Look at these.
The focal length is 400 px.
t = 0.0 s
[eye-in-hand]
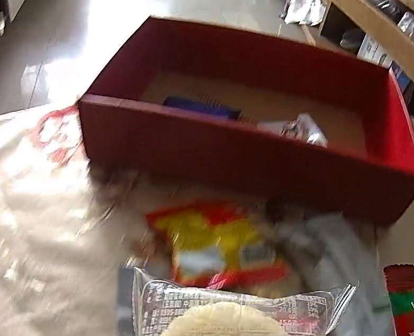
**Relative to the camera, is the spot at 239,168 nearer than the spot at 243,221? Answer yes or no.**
No.

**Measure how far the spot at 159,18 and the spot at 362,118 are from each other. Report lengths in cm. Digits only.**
25.1

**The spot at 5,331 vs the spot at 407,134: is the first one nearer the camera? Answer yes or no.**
Yes.

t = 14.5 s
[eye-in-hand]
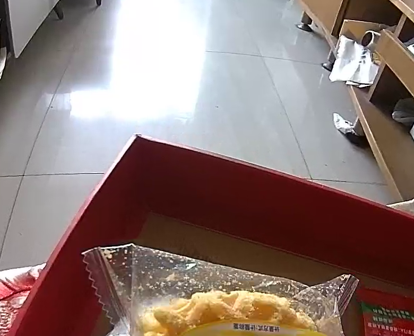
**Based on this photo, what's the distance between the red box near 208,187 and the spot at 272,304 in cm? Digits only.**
17.2

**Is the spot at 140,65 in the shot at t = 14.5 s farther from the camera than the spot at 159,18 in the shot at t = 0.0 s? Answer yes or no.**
Yes.

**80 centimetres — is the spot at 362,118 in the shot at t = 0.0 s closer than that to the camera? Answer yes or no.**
Yes.

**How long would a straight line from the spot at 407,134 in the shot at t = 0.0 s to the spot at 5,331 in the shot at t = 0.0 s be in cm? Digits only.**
35.8

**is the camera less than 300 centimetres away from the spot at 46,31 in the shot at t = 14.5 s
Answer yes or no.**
Yes.

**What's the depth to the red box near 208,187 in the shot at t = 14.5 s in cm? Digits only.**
28.8

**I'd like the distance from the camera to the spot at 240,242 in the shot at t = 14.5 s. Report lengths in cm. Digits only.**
30.1

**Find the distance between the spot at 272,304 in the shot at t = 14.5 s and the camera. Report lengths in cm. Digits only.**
12.0

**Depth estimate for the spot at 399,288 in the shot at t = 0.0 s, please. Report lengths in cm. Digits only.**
16.0

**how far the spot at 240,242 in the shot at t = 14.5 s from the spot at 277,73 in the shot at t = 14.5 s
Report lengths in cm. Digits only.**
94.0

